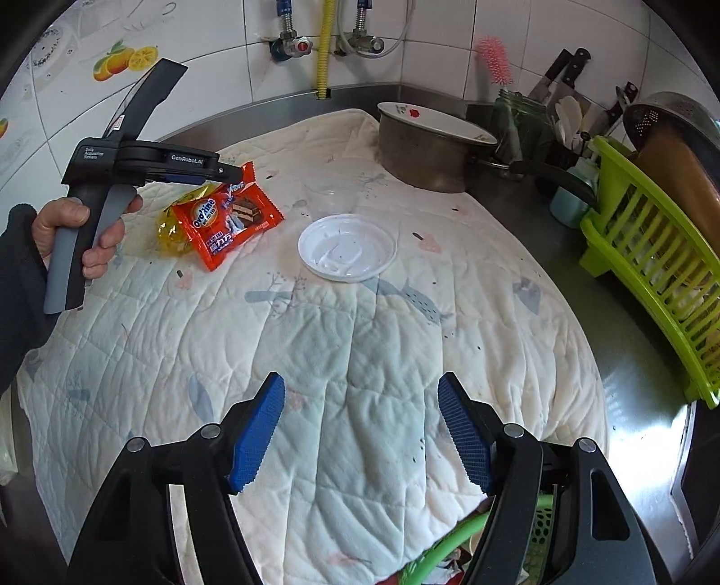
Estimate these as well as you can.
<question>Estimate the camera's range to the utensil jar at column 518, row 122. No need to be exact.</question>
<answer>0.35 metres.</answer>
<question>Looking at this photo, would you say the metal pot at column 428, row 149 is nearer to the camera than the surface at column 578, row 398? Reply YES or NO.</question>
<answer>NO.</answer>
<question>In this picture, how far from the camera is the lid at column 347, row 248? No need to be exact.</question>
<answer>0.28 metres.</answer>
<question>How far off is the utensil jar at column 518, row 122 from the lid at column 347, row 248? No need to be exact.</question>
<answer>0.41 metres.</answer>
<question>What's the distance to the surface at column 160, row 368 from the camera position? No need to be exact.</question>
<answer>0.20 metres.</answer>
